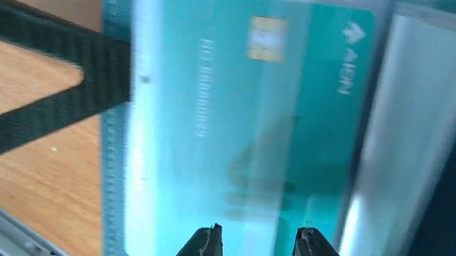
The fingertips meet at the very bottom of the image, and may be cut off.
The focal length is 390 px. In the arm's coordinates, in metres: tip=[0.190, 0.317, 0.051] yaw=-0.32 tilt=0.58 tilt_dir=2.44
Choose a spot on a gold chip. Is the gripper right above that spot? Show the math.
Gold chip: at (266, 39)
Spot straight below the gripper: (283, 224)
Error right in the image ≈ -0.004 m
Error up in the image ≈ 0.049 m
Image right, in the arm's axes = (cos(yaw), sin(yaw)) = (cos(-0.32), sin(-0.32)) = (0.949, -0.315)
Image up, in the arm's axes = (-sin(yaw), cos(yaw)) = (0.315, 0.949)
Move = error right × image right + error up × image up = -0.004 × (0.949, -0.315) + 0.049 × (0.315, 0.949) = (0.012, 0.048) m
Goal = tip + move = (0.190, 0.317) + (0.012, 0.048) = (0.202, 0.365) m
Length of the move = √(0.012² + 0.048²) = 0.049 m
Lined up (within 0.02 m)? 0.049 ≥ 0.02, so no
